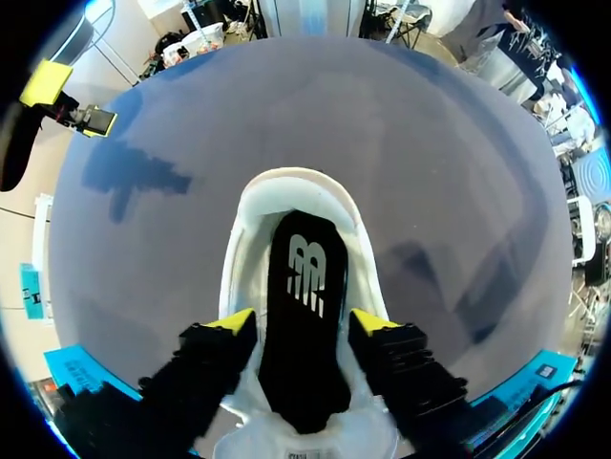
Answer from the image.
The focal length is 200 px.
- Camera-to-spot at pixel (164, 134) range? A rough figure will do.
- approx. 22 cm
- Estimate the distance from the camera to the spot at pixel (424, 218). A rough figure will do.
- approx. 19 cm
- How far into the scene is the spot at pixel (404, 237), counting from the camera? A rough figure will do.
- approx. 19 cm
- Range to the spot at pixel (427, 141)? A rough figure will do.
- approx. 20 cm
